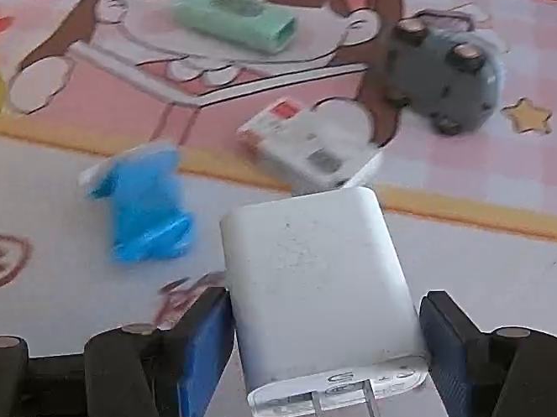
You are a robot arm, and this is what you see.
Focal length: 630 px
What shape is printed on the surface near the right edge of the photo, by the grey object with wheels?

A yellow-brown star is printed there.

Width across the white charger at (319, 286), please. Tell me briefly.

Roughly 3.6 centimeters.

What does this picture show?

A white plug-in charger is between the dark jaws of a gripper, above a cartoon-printed surface with a blue item, a white box, a grey toy-like object and a mint green object on it.

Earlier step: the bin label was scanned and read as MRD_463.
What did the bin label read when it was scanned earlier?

The bin label read MRD_463.

